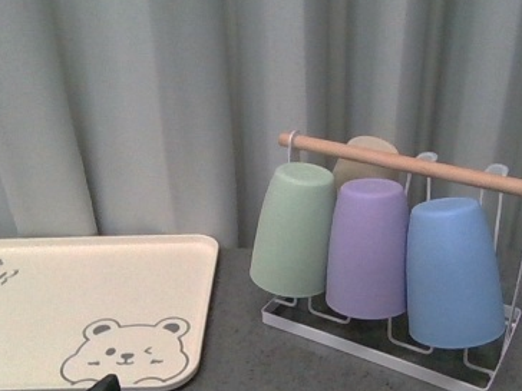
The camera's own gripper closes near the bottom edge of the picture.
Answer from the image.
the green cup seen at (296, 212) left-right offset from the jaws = 0.012 meters to the left
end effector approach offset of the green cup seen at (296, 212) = 0.368 meters
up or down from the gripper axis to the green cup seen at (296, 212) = down
